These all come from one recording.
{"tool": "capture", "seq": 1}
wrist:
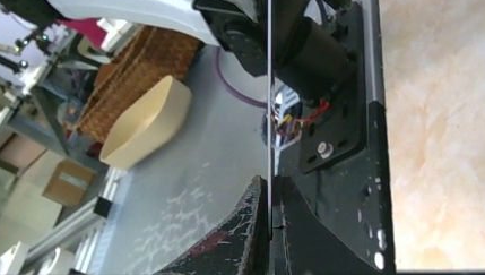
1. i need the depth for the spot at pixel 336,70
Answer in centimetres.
44.0
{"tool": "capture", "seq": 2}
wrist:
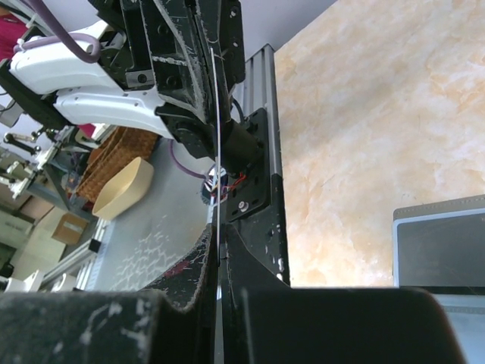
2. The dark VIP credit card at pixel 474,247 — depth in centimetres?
21.7
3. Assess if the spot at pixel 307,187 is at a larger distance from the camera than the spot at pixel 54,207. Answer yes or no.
No.
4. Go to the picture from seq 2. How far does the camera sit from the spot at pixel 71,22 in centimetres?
61.9
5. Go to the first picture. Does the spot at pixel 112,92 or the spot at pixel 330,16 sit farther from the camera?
spot at pixel 112,92
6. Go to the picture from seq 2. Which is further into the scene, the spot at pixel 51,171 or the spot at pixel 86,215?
spot at pixel 86,215
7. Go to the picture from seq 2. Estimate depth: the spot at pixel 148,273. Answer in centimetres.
52.5
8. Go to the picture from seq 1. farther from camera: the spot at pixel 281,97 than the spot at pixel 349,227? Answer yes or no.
Yes.
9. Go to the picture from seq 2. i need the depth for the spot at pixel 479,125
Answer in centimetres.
27.2
